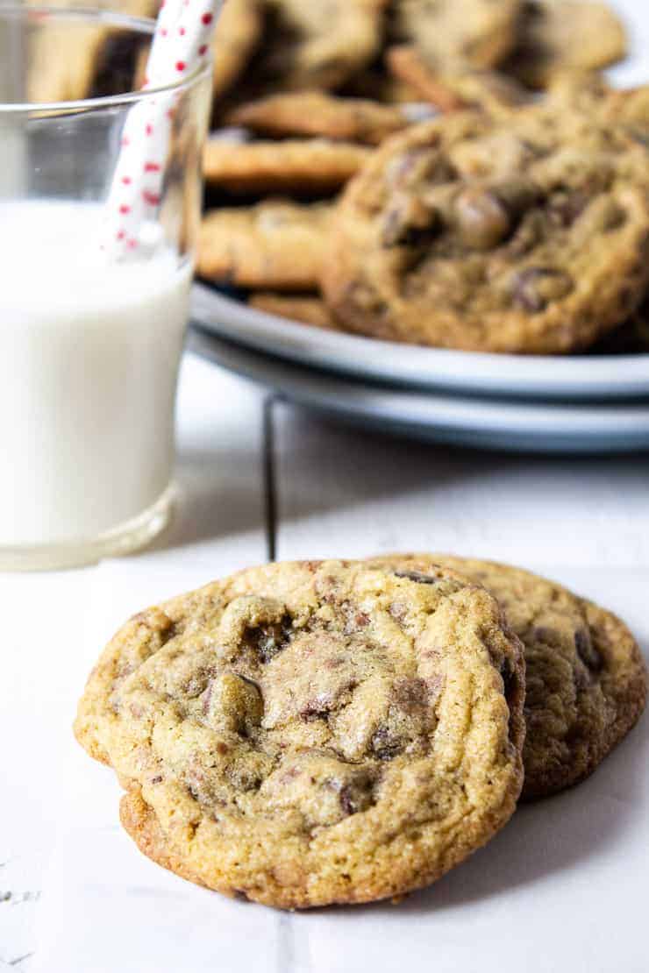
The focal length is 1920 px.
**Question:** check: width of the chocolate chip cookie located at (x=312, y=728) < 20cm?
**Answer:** yes

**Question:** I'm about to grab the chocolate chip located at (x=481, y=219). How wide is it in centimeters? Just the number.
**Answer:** 1.2

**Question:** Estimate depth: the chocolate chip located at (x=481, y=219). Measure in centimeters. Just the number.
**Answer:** 43.9

